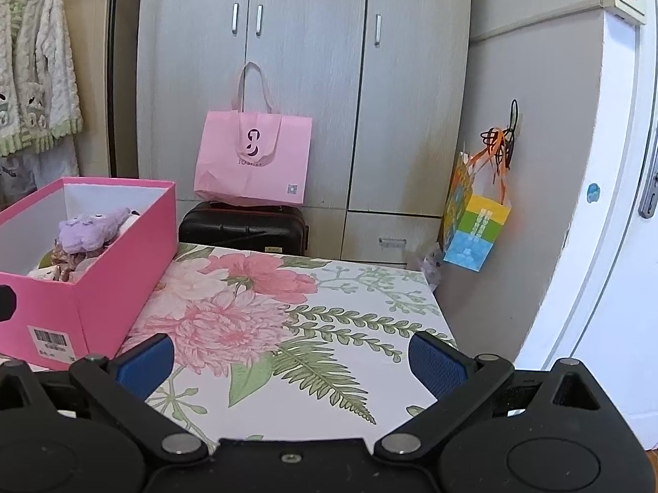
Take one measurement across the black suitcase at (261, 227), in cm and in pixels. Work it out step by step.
Physical span ~ 35.4 cm
Opposite edges: (183, 219), (308, 232)
Span in the image = sqrt((308 - 183)**2 + (232 - 219)**2) = 126 px
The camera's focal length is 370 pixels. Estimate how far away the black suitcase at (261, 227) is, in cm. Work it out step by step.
Depth = focal length * physical span / span in the image = 370 * 35.4 / 126 = 104.0 cm
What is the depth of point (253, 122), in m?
1.015
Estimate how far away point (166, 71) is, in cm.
100.6
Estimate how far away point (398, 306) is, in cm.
47.2
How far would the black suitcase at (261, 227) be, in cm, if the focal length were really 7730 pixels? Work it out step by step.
Depth = focal length * physical span / span in the image = 7730 * 35.4 / 126 = 2171.8 cm
